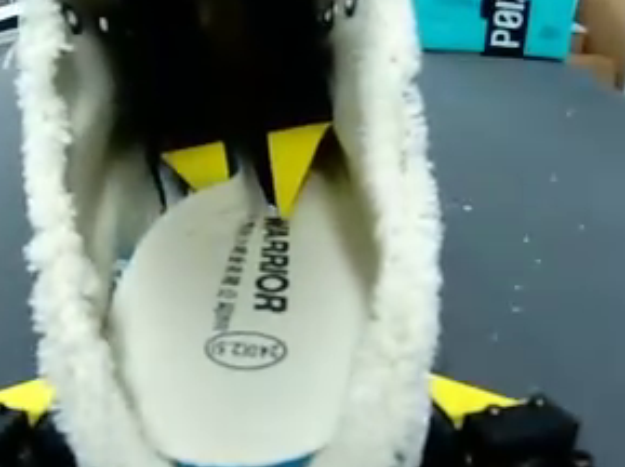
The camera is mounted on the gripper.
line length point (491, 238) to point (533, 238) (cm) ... 2
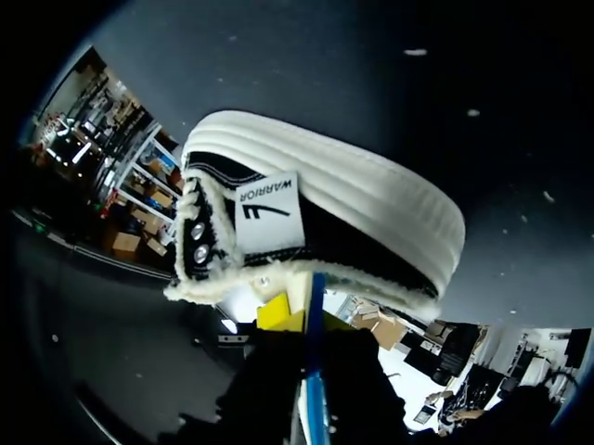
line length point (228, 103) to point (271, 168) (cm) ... 6
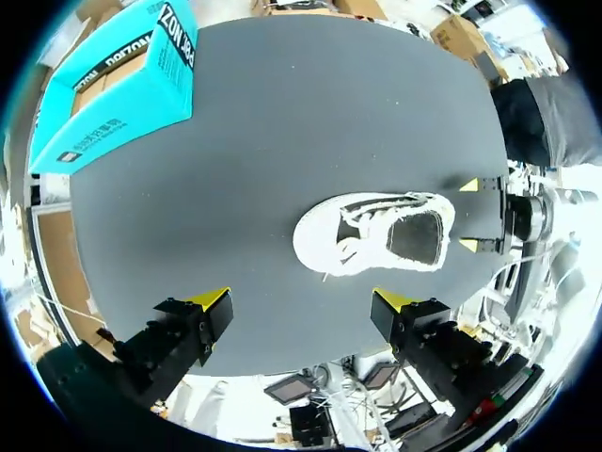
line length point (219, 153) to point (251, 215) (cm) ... 10
